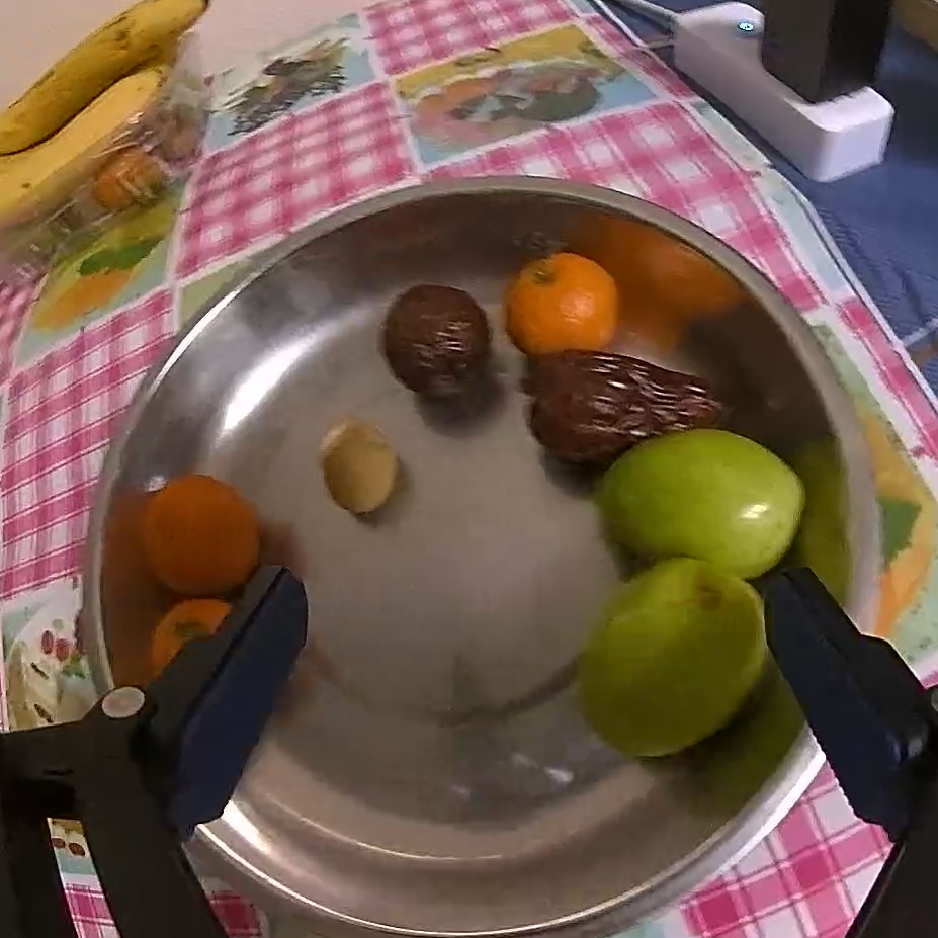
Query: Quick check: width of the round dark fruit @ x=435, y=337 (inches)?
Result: 1.4 inches
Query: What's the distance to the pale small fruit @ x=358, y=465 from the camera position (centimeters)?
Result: 17.9 centimeters
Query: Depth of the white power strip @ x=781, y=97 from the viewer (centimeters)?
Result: 22.5 centimeters
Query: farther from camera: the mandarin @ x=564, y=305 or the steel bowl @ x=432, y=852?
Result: The mandarin
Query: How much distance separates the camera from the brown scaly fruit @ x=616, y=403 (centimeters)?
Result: 16.8 centimeters
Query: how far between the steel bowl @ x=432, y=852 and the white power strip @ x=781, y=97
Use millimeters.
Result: 298 millimeters
